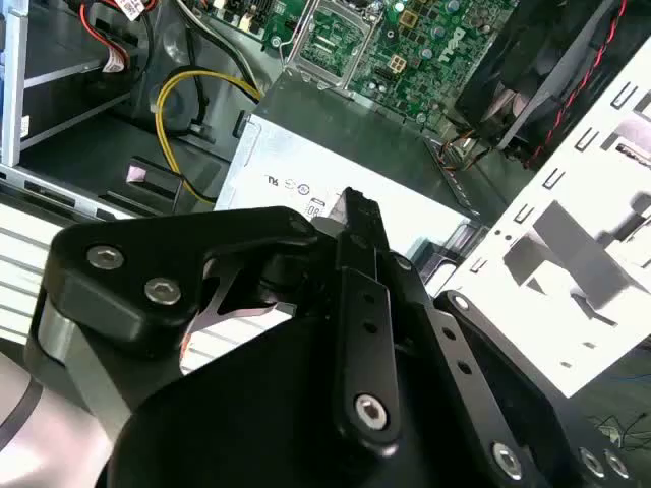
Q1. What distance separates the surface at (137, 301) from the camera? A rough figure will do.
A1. Estimated at 0.07 meters.

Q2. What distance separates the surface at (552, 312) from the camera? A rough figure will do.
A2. Estimated at 0.47 meters.

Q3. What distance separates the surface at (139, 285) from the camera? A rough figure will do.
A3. Estimated at 0.07 meters.

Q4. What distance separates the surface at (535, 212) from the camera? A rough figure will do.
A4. Estimated at 0.21 meters.

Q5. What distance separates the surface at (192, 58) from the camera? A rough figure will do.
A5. Estimated at 0.32 meters.

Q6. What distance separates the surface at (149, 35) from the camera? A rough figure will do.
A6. Estimated at 0.31 meters.

